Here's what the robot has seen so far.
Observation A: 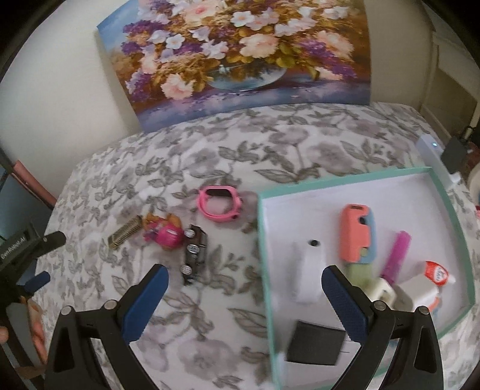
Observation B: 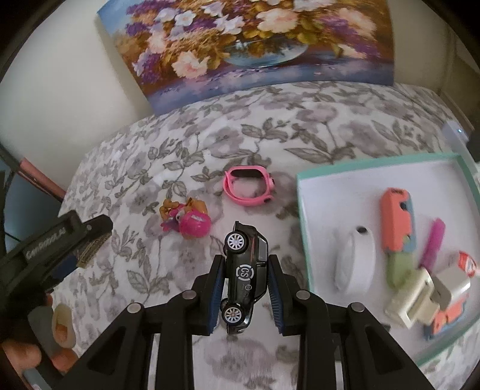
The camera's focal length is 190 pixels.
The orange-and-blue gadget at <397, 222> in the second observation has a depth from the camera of five inches.
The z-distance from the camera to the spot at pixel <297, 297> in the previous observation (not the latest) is six inches.
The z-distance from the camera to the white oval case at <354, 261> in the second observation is five inches.
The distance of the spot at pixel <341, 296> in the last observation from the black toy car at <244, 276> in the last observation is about four inches.
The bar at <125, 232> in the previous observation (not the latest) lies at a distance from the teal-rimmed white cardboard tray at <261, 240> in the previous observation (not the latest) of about nine inches.
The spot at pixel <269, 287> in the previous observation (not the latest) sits seven inches from the camera.
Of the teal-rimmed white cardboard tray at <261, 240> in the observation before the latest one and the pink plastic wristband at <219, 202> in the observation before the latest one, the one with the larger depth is the pink plastic wristband.
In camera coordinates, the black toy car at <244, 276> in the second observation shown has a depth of four inches.
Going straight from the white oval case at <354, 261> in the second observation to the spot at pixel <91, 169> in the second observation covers twenty-eight inches.
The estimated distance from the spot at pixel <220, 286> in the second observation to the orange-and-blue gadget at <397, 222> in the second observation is seven inches.
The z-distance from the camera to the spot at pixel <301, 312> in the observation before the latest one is six inches.
